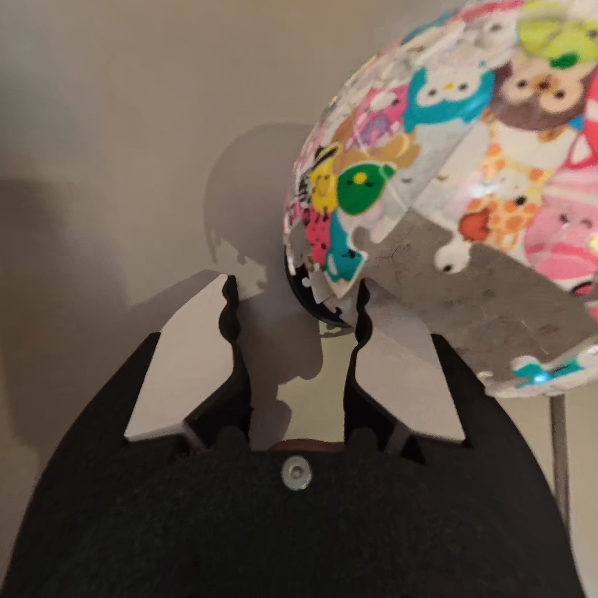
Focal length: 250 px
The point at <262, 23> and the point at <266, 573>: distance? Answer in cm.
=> 23.1 centimeters.
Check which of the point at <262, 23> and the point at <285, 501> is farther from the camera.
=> The point at <262, 23>.
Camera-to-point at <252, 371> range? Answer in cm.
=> 14.8 centimeters.
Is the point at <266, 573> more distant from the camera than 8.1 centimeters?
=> No.
